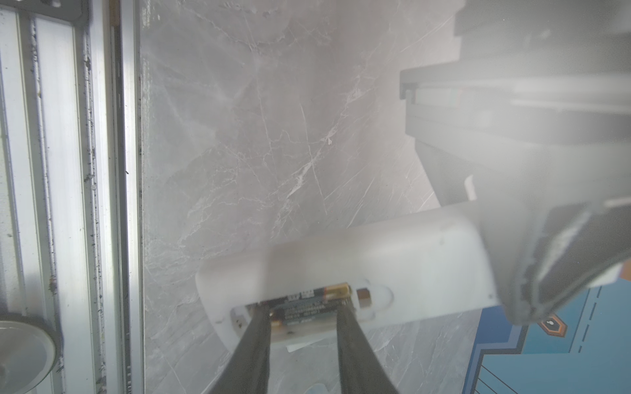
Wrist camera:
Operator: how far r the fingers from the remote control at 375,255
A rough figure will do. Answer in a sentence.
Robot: Measured at the fingertips, my distance to the remote control at 375,255 is 4cm.
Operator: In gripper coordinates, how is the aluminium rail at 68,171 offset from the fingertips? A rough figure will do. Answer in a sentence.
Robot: The fingertips will meet the aluminium rail at 68,171 after a gripper-frame move of 20cm to the left, 2cm up and 11cm forward.
